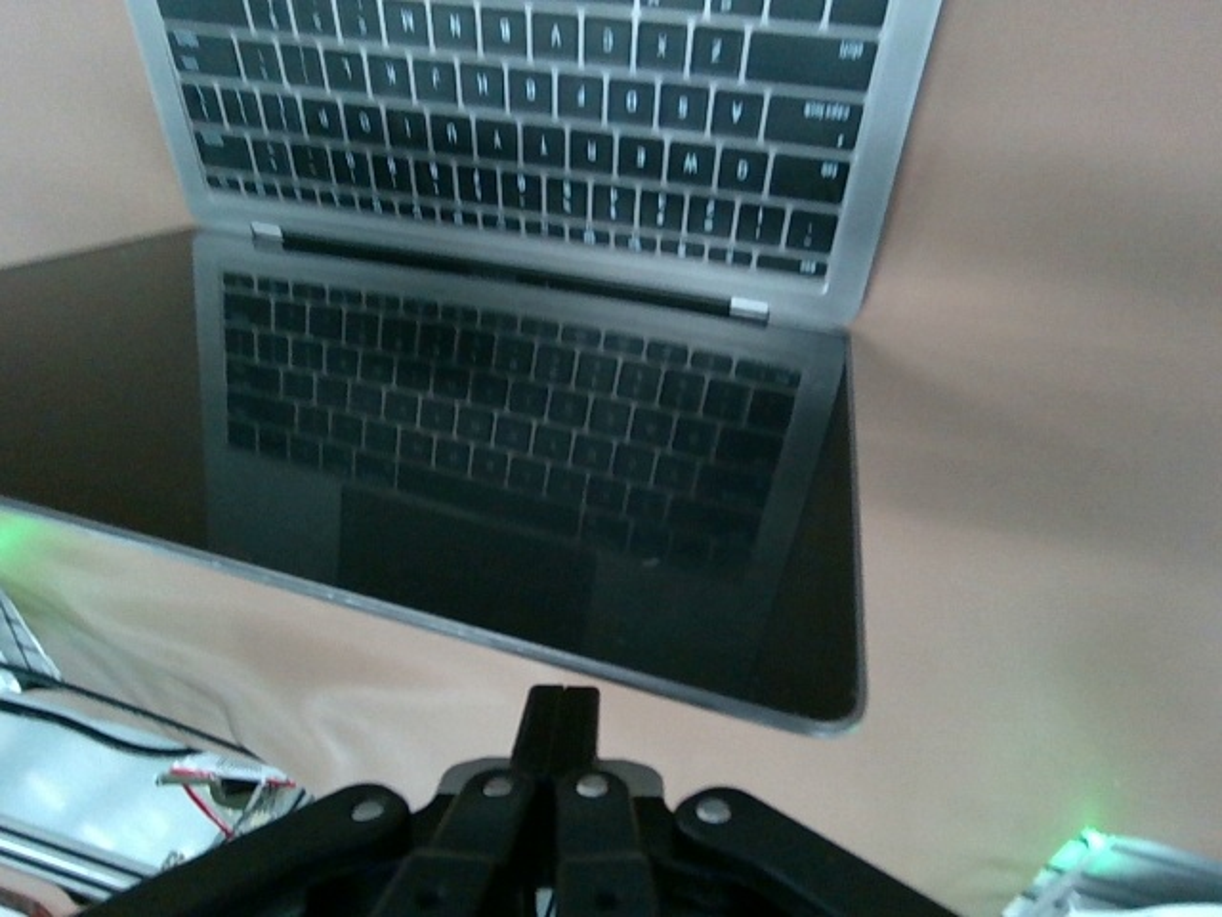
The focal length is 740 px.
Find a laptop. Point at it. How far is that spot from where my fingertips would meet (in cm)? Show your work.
Where the fingertips would meet: at (567, 730), depth ≈ 16.4 cm
Laptop: at (531, 256), depth ≈ 30.6 cm
Ahead = object depth - fingertip depth = 30.6 - 16.4 = 14.2 cm
Right of the fingertips ≈ -2.4 cm
Down from the fingertips ≈ -14.5 cm
Straight-line distance = sqrt(ahead^2 + right^2 + down^2) = sqrt(14.2^2 + (-2.4)^2 + (-14.5)^2) = 20.4 cm
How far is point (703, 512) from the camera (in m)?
0.189
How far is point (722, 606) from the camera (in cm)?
16.0
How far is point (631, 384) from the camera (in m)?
0.246
